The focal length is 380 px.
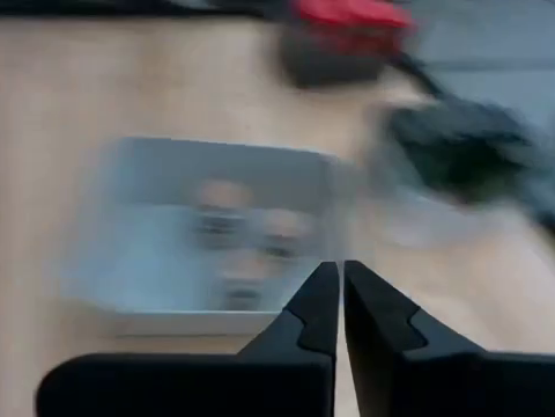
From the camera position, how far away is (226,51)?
1.800ft

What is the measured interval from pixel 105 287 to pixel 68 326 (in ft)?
0.120

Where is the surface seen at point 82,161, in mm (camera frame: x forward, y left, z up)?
(385, 193, 47)

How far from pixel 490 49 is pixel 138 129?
2.803m

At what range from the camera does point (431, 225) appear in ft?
1.129

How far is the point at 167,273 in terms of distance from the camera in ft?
1.058

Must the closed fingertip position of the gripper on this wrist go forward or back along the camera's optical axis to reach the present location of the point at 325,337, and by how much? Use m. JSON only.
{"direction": "back", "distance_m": 0.046}

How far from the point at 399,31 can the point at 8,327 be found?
21.22 inches

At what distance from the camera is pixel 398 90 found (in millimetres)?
554

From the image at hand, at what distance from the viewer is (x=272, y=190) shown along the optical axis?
370 mm

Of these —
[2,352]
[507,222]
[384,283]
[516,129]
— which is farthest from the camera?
[507,222]

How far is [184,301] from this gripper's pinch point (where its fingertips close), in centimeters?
23.0

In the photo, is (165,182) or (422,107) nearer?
(165,182)

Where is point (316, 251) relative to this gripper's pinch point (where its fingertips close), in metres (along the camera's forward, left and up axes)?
(0.247, -0.019, -0.022)

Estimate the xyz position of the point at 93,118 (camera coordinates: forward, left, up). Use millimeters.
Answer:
(424, 202, 98)

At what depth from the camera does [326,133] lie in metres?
0.468

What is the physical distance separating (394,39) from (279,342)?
0.542 metres

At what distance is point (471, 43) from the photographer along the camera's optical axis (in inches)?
97.48

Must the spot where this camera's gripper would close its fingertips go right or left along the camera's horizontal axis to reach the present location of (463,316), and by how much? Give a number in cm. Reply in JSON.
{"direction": "right", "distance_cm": 15.4}

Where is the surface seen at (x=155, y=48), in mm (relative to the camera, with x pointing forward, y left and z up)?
(527, 167, 221)

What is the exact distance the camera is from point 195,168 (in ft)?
1.137

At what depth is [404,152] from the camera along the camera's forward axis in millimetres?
352

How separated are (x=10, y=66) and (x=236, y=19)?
0.322 metres

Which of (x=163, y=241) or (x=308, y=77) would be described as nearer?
(x=163, y=241)

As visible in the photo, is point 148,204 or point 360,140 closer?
point 148,204

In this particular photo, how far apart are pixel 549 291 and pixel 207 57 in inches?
20.04

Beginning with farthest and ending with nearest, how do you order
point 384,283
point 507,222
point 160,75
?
point 160,75 > point 507,222 > point 384,283
